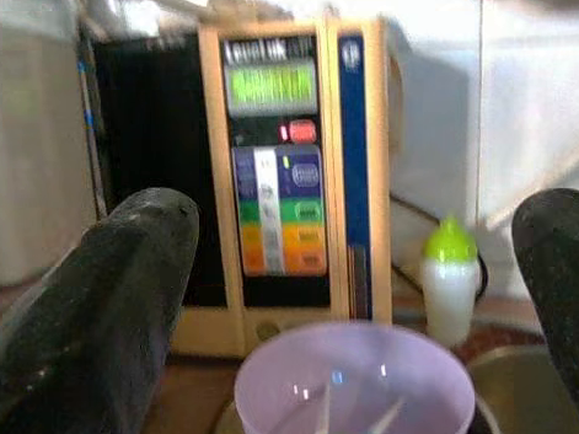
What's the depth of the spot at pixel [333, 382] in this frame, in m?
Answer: The camera is 0.346 meters from the spot at pixel [333, 382].
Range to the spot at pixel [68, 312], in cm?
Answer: Depth: 6.3 centimeters.
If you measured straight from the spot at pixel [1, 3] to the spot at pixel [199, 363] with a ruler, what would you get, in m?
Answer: It's about 0.312 meters.
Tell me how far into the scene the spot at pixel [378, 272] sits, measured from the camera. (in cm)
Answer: Estimated at 38.4 centimeters.
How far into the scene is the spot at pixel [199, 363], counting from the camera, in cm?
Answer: About 44.7 centimeters from the camera.
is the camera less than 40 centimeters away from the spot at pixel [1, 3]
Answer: yes
